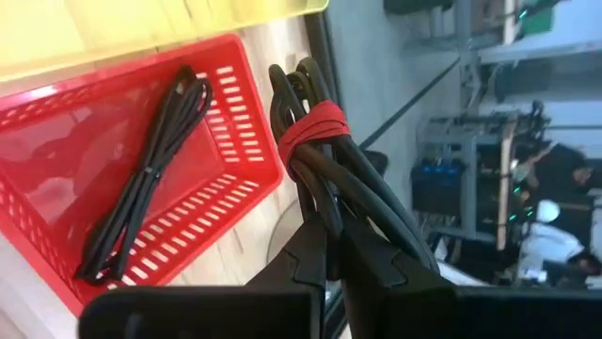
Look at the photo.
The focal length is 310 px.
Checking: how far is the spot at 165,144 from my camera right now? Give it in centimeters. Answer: The camera is 19.5cm from the spot at 165,144.
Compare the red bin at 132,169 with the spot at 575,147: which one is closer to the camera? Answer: The red bin at 132,169.
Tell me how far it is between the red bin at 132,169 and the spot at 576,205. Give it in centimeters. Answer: Approximately 373.4cm.
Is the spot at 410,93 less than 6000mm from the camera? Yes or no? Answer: Yes
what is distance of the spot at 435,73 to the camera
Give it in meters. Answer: 3.644m from the camera.
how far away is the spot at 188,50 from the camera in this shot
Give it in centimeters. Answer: I'd say 16.9cm.
